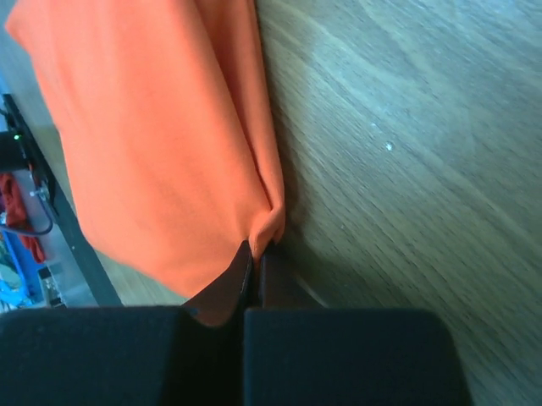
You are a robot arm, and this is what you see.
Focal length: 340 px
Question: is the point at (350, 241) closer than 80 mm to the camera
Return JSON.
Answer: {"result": false}

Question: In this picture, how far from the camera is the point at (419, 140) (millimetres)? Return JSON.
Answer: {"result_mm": 91}

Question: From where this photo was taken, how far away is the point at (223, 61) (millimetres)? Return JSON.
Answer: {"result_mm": 124}

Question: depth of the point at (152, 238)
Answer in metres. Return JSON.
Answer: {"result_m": 0.174}

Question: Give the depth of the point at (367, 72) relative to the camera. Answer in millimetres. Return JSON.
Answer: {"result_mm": 95}

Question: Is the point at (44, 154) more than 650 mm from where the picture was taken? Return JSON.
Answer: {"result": false}

